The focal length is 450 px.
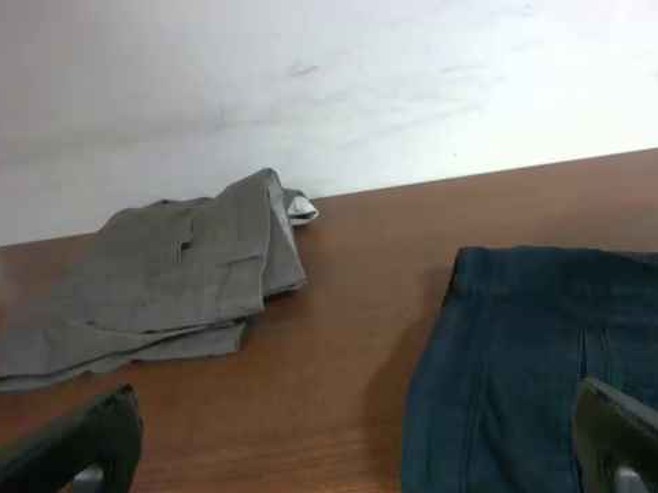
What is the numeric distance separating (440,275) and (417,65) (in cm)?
28.3

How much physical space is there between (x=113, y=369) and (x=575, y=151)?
611mm

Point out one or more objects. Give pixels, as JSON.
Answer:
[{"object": "navy garment", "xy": [495, 377]}]

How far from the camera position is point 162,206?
60.0 centimetres

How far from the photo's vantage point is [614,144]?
0.59 m

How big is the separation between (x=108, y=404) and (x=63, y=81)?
1.987ft

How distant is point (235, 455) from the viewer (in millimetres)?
290

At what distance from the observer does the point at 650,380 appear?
265 mm

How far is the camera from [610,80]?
1.796 ft

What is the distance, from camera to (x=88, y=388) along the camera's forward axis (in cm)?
37.3

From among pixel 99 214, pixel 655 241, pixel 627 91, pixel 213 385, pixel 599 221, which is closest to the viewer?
pixel 213 385

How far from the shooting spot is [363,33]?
531 mm

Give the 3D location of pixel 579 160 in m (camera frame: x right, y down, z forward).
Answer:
(0.344, -0.118, 0.588)

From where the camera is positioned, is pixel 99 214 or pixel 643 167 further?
pixel 99 214

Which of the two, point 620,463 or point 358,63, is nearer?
point 620,463

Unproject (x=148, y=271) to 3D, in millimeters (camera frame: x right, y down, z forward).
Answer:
(-178, 25, 453)

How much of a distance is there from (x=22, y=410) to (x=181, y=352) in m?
0.13

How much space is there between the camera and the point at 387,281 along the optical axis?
42.7 cm
